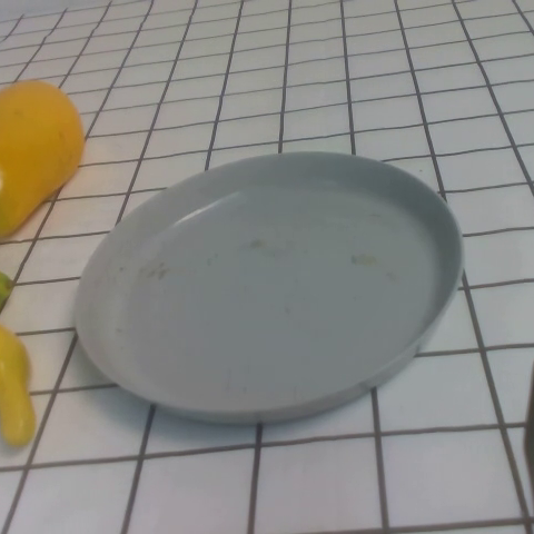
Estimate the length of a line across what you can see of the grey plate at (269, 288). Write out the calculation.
Actual span ≈ 19.7 cm
Edge pixels: (76, 318), (462, 258)
Span in the image = √((462 - 76)² + (318 - 258)²) = 391 px
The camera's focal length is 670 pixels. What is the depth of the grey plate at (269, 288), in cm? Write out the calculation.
Depth = focal length · actual span / span in the image = 670 · 19.7 / 391 = 33.8 cm
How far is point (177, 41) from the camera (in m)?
0.671
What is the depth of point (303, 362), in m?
0.320
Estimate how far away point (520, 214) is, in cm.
39.5
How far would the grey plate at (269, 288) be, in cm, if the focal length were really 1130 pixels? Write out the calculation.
Depth = focal length · actual span / span in the image = 1130 · 19.7 / 391 = 56.9 cm
